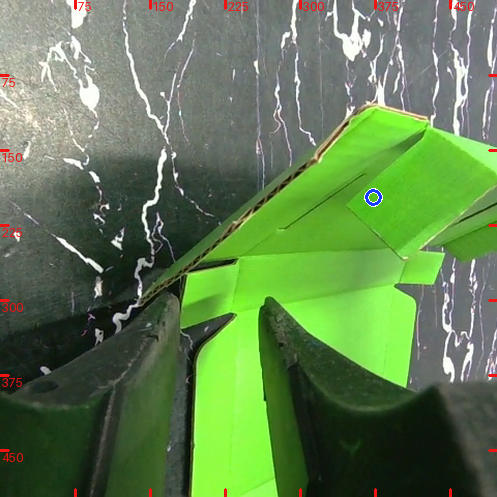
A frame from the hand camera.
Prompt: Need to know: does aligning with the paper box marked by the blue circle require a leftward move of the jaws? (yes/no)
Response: no

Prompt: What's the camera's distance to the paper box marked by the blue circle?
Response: 10.8 cm

